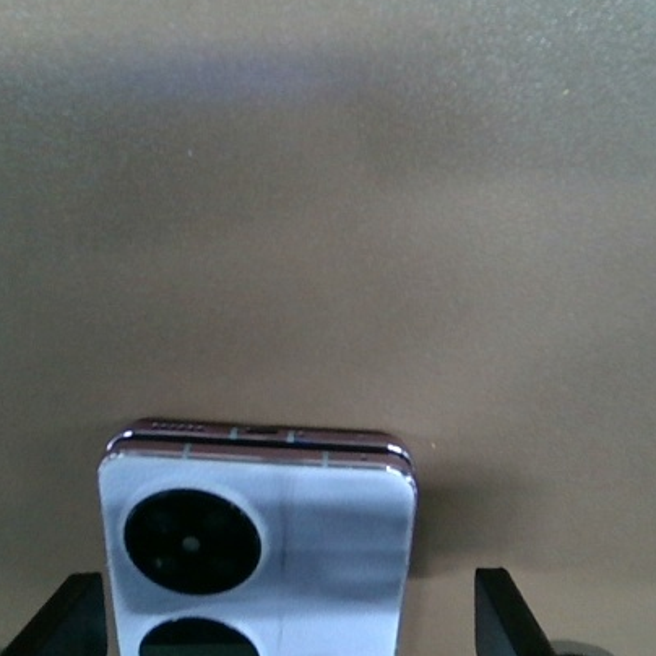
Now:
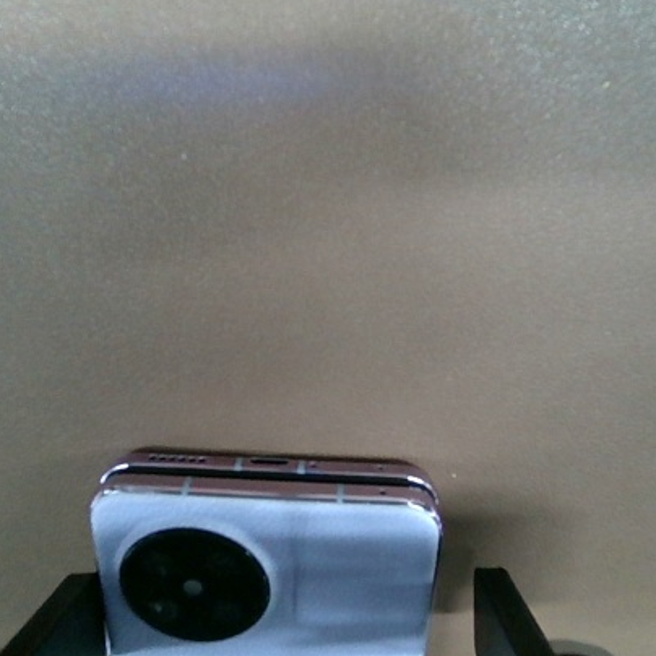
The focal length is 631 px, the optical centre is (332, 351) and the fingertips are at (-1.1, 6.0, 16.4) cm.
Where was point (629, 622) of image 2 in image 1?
[598, 586]
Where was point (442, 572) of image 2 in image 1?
[419, 535]
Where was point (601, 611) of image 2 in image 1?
[570, 574]
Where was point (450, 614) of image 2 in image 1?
[426, 577]
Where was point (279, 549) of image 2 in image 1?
[270, 509]
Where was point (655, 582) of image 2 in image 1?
[620, 547]
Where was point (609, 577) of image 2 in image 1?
[577, 541]
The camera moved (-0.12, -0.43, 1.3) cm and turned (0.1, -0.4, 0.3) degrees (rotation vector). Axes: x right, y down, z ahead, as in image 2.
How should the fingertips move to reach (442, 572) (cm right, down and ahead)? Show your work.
In image 1: (419, 535)
Lens distortion: small
Corrected for the turn = (419, 535) rotated by (-0.1, 0.4, -0.3) degrees = (425, 536)
Disparity in y = 536 - 572 = -36 px
Pixels from centre = 536 - 351 = 185 px
Depth = (focal length * move down - pixels from centre * move ahead) / disparity = (631 * (-0.43) - 185 * 1.3) / (-36) = (-271.33 - 240.5) / (-36) = -511.83 / (-36) = 14.2 cm
Right of the camera = (x - centre x) * depth / focal length = (442 - 332) * 14.2 / 631 = 2.5 cm
Down from the camera = (y - centre y) * depth / focal length = (572 - 351) * 14.2 / 631 = 5.0 cm
Offset = (right, down, depth) - fingertips = (2.5, 5.0, 14.2) - (-1.1, 6.0, 16.4) = (3.6, -1.0, -2.2) cm
Between the fingers? maybe
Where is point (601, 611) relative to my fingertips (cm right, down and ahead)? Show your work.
In image 1: (570, 574)
Lens distortion: small
Corrected for the turn = (570, 574) rotated by (-0.1, 0.4, -0.3) degrees = (576, 575)
Disparity in y = 575 - 611 = -36 px
Pixels from centre = 575 - 351 = 224 px
Depth = (focal length * move down - pixels from centre * move ahead) / disparity = (631 * (-0.43) - 224 * 1.3) / (-36) = (-271.33 - 291.2) / (-36) = -562.53 / (-36) = 15.6 cm
Right of the camera = (x - centre x) * depth / focal length = (601 - 332) * 15.6 / 631 = 6.7 cm
Down from the camera = (y - centre y) * depth / focal length = (611 - 351) * 15.6 / 631 = 6.4 cm
Offset = (right, down, depth) - fingertips = (6.7, 6.4, 15.6) - (-1.1, 6.0, 16.4) = (7.8, 0.4, -0.8) cm
Between the fingers? no
